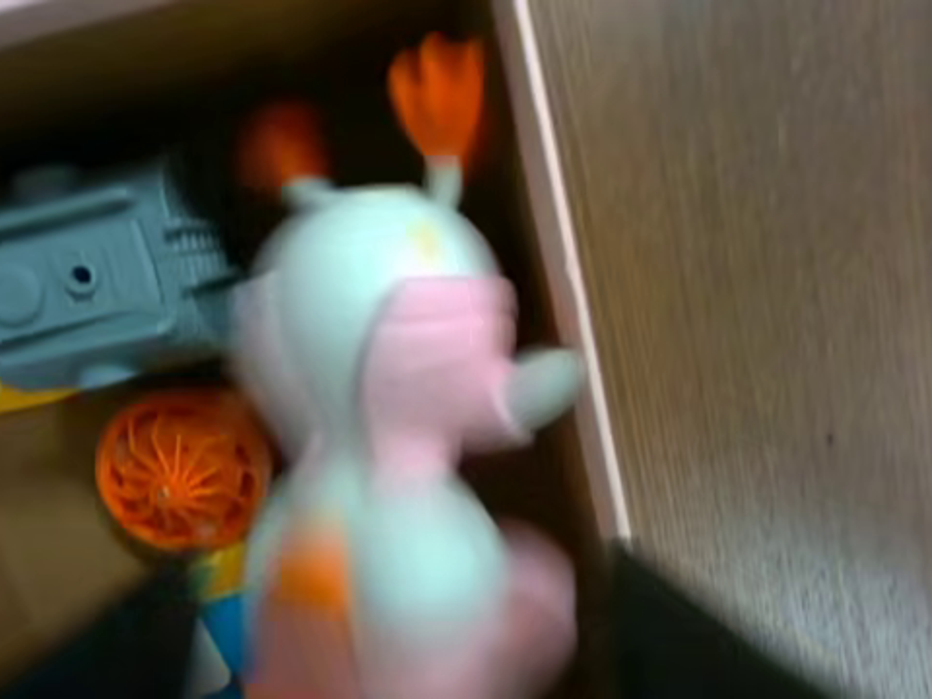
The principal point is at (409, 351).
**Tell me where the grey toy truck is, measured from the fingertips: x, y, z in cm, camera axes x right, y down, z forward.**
(-7.8, -4.6, 3.1)

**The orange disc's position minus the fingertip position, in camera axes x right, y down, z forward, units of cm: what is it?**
(-6.3, 0.0, 8.6)

